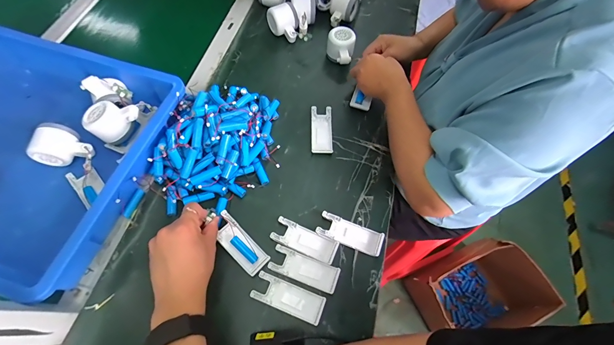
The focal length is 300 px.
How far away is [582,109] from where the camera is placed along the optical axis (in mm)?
333

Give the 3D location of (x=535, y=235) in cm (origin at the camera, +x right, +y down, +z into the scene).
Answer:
(103.5, 28.7, 134.3)

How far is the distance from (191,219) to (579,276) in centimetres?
165.5

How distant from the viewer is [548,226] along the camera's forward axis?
1.365 meters

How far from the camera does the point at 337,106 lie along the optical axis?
603mm

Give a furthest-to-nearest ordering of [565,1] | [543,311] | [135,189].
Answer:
[543,311]
[135,189]
[565,1]

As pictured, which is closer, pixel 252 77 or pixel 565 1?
pixel 565 1

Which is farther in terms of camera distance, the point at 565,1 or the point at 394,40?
the point at 394,40

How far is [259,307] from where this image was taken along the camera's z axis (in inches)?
16.99

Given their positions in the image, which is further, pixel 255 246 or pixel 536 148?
pixel 255 246

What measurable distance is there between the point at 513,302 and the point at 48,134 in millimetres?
1501

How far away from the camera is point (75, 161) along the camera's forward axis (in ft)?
1.661

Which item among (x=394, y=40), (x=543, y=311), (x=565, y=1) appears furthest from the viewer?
(x=543, y=311)

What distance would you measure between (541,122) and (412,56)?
1.130ft

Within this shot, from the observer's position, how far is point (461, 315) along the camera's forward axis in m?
1.168

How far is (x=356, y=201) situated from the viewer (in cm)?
51.9

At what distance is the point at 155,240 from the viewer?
0.355 meters

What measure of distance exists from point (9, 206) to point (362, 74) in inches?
24.81

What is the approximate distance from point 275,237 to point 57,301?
1.022 ft

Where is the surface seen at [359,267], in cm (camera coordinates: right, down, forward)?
(8.3, 15.1, 46.8)

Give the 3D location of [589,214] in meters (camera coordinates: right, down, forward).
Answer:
(1.321, 0.197, 1.384)

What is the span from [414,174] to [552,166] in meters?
0.168

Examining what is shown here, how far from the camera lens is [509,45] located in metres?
0.392
